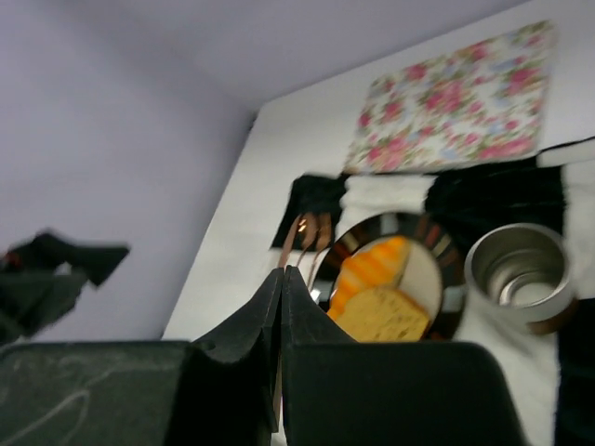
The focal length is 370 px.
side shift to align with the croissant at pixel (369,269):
right: 0.091 m
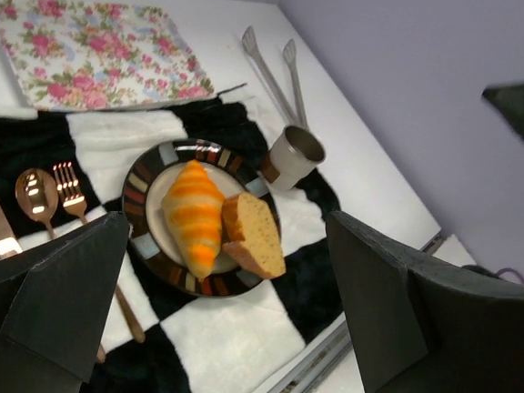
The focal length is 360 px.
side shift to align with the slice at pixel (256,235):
right: 0.027 m
